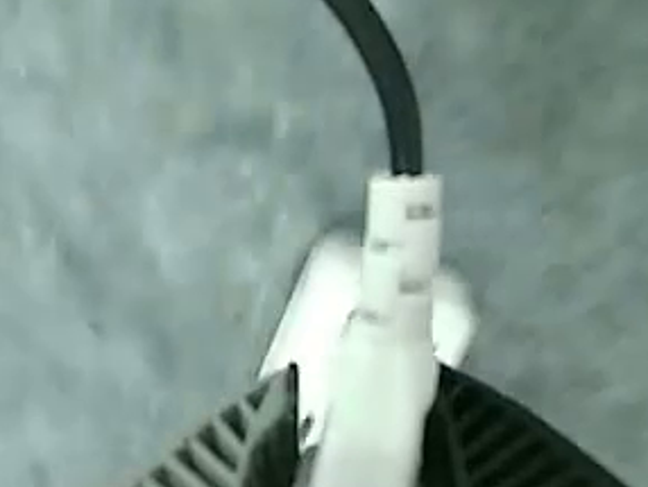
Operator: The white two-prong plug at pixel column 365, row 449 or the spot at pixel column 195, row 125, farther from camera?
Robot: It would be the spot at pixel column 195, row 125.
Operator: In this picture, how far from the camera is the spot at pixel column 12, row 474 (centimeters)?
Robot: Roughly 21.0cm from the viewpoint.
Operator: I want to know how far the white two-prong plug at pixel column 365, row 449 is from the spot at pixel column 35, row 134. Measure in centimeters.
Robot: Roughly 10.5cm.
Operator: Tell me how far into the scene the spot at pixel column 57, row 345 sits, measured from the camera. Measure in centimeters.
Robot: 20.3cm from the camera.
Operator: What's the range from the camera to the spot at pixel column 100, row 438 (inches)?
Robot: 8.2in or so.
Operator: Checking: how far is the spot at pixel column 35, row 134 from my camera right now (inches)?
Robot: The depth is 7.6in.
